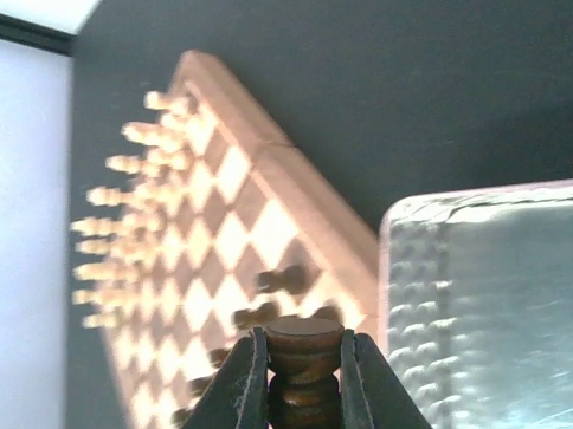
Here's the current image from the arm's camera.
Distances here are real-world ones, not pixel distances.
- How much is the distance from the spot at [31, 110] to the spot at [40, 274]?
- 0.264 meters
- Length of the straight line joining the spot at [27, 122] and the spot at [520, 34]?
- 0.748 meters
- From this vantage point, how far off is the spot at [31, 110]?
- 0.739 meters
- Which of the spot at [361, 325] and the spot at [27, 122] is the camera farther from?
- The spot at [27, 122]
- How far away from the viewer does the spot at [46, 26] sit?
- 0.745 meters
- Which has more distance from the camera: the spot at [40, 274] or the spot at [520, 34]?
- The spot at [40, 274]
